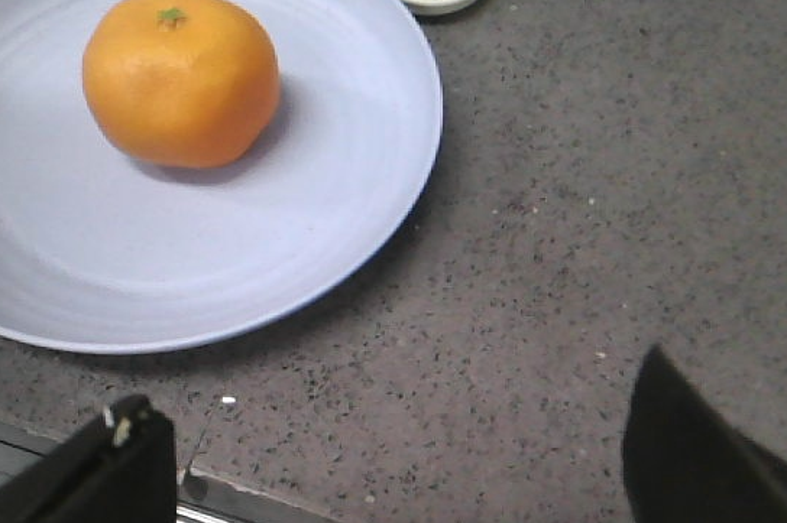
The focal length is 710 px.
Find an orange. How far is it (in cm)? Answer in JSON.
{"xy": [180, 67], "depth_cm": 25.4}
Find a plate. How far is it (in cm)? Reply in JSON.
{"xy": [61, 244], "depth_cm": 28.0}
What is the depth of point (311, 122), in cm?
32.1
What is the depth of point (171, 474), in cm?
11.6
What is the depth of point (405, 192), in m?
0.273
